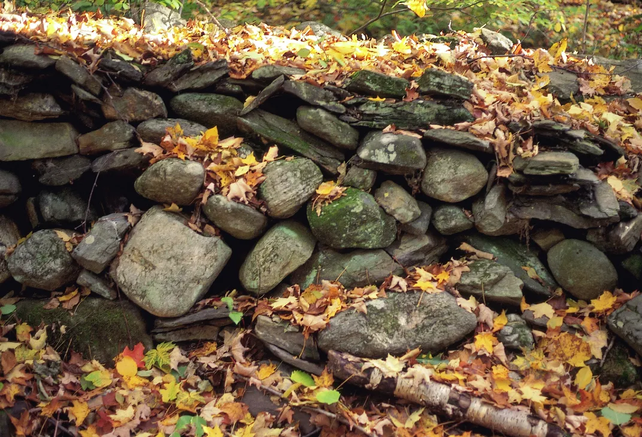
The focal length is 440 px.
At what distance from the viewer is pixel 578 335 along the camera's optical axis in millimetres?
3656

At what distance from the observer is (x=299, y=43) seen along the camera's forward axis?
544 cm

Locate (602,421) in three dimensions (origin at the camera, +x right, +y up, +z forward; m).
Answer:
(2.00, -1.44, 3.10)

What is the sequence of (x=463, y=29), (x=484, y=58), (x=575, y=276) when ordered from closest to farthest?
(x=575, y=276), (x=484, y=58), (x=463, y=29)

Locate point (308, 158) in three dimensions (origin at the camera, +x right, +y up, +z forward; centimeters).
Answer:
(-13, 59, 432)

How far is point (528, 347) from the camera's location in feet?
12.0

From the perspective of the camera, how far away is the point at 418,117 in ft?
14.2

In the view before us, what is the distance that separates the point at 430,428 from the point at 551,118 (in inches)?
126

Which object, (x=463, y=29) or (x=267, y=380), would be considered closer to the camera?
(x=267, y=380)

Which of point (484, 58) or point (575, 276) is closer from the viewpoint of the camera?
point (575, 276)

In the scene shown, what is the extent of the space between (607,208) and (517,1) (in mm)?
4524

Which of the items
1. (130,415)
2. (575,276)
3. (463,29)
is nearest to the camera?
(130,415)

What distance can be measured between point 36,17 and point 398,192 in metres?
4.54

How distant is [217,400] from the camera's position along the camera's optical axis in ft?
11.5

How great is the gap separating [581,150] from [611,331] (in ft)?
5.36

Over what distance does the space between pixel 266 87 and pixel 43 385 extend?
3363mm

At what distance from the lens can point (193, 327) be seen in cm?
406

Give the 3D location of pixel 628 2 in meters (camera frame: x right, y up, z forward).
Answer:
(7.33, 5.15, 10.40)

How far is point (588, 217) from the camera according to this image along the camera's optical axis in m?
3.94

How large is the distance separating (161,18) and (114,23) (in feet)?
2.60

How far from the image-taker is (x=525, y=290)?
13.3 feet

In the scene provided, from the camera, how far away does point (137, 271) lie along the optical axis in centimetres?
395

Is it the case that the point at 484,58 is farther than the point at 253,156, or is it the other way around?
the point at 484,58
